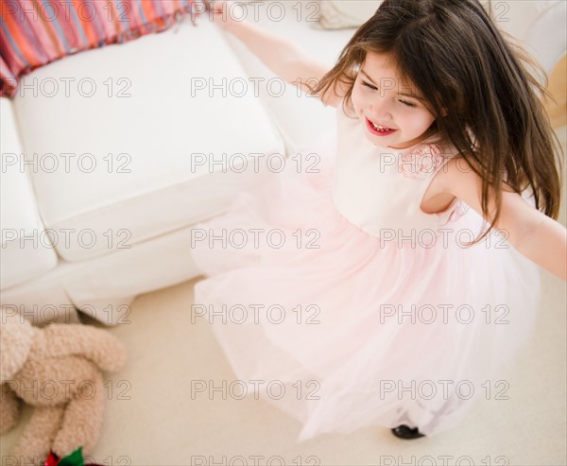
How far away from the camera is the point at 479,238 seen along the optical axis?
0.79 metres

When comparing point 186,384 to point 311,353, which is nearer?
point 311,353

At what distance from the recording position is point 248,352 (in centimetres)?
103

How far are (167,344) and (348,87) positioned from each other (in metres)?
0.85

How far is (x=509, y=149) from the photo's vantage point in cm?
68

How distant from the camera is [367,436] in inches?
45.6

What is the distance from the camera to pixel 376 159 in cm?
81

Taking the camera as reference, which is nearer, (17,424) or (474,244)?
(474,244)

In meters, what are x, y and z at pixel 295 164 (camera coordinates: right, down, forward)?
(0.03, -0.15, 1.08)

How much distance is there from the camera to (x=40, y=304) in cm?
120

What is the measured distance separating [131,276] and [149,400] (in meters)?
0.32

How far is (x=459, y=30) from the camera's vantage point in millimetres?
601

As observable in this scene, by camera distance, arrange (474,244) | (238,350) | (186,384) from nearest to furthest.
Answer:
(474,244), (238,350), (186,384)

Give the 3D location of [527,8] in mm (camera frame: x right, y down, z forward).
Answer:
(549, -505, 1078)

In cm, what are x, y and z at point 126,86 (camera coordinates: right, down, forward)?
(-40, -37, 121)

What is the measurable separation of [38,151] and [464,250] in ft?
3.20

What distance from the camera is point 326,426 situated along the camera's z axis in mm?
938

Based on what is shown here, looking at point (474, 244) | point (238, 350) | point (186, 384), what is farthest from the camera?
point (186, 384)

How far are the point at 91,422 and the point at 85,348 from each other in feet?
0.57

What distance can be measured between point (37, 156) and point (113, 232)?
0.86 feet

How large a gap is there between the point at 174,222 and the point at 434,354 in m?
0.65

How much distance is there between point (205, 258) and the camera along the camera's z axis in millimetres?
1080

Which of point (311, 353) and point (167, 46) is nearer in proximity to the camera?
point (311, 353)
